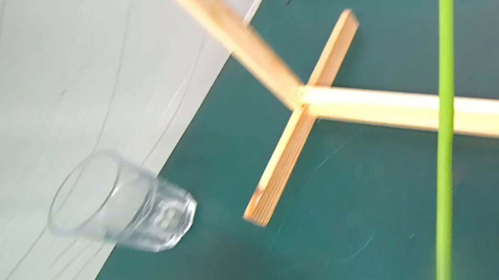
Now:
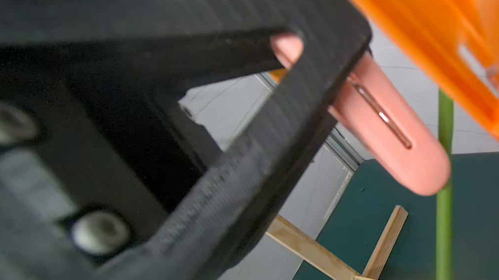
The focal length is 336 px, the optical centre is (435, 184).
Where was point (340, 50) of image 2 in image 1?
moved
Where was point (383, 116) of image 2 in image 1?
moved
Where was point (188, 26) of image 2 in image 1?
out of view
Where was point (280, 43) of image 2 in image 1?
moved
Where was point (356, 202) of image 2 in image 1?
[282, 16]
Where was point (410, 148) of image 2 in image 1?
moved
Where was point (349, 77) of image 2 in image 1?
moved
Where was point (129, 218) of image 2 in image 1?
moved
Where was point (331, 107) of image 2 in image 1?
moved
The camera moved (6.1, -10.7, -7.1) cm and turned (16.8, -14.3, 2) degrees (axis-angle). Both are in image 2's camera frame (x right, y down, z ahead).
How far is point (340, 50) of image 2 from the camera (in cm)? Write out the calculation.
Same point in image 1: it moved, so can't triangulate
Estimated depth ≈ 7.5 cm
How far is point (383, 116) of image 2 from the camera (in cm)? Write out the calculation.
Same point in image 1: it moved, so can't triangulate
Estimated depth ≈ 8.3 cm
